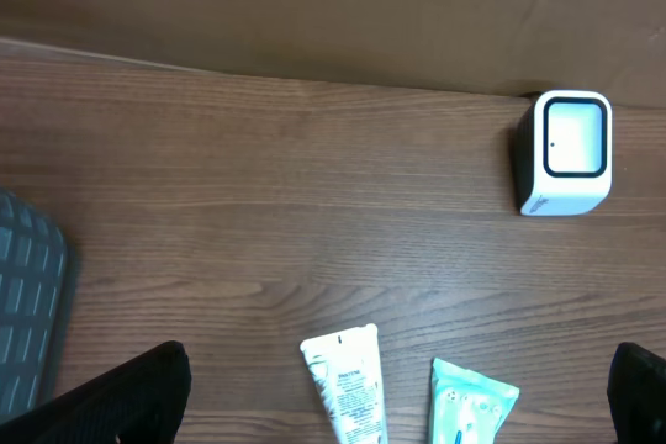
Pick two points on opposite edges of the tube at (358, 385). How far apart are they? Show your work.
Physical size ≈ 6.0 cm
Endpoints: (318, 390), (382, 383)
Size in the image = √((382 - 318)² + (390 - 383)²) = 64 px
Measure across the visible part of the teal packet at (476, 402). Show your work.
Physical size ≈ 8.2 cm
Endpoints: (432, 400), (513, 404)
Size in the image = √((513 - 432)² + (404 - 400)²) = 81 px
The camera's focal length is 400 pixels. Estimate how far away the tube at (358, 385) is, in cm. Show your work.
Distance = focal length × physical size / size in the image = 400 × 6.0 / 64 = 37.5 cm
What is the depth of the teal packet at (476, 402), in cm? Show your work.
Distance = focal length × physical size / size in the image = 400 × 8.2 / 81 = 40.5 cm
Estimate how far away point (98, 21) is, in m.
0.440
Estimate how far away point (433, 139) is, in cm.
49.5
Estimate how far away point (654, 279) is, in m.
0.476
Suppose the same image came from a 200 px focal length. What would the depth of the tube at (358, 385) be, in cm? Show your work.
Distance = focal length × physical size / size in the image = 200 × 6.0 / 64 = 18.8 cm
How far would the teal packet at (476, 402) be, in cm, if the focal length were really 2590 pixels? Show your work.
Distance = focal length × physical size / size in the image = 2590 × 8.2 / 81 = 262.2 cm
